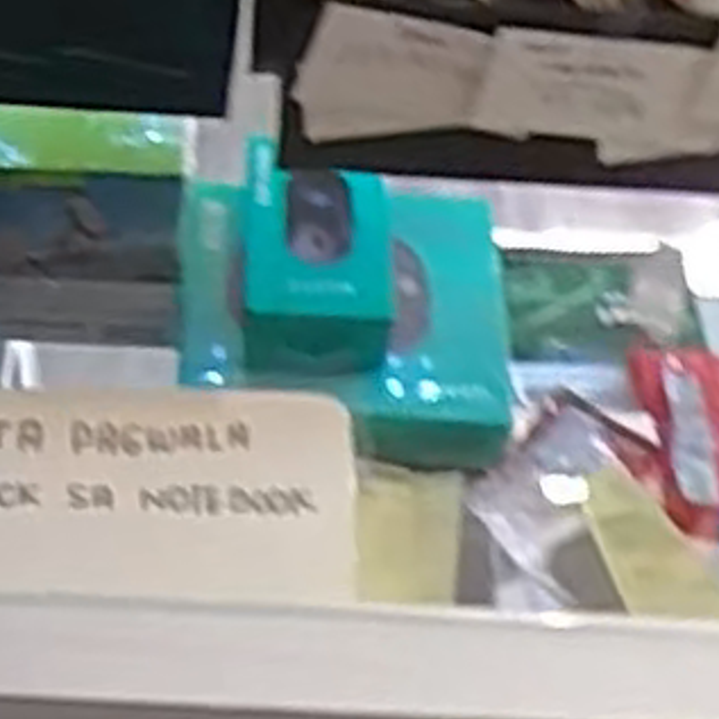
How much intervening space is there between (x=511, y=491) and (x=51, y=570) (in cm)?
34.8

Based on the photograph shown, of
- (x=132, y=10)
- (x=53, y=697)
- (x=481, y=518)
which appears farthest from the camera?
(x=481, y=518)

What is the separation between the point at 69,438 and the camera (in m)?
0.51

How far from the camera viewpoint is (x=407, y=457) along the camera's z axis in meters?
0.79

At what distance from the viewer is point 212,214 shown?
84.7 centimetres

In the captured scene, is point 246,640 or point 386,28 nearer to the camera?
point 246,640

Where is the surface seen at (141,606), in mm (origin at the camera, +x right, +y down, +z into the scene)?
(-67, 75, 470)

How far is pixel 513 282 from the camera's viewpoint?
86.8cm

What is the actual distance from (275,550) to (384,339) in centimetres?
31.2

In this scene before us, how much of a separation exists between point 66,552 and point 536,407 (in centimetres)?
39.6

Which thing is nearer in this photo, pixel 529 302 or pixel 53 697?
pixel 53 697

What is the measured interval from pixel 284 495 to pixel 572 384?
371mm

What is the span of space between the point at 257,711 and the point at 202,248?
0.42m

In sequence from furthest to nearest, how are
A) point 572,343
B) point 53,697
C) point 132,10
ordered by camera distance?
point 572,343 → point 132,10 → point 53,697

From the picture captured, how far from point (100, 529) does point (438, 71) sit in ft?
0.64

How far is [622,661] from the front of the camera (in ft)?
1.53

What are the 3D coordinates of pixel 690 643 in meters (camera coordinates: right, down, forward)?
(0.098, 0.083, 0.474)

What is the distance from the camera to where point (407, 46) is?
1.711 feet

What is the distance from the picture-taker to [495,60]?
525 mm

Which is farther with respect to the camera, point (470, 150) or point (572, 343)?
point (572, 343)

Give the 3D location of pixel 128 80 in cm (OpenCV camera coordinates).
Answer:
(-8.9, -10.8, 57.5)

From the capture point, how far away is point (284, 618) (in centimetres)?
46.9

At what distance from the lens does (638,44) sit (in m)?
0.53
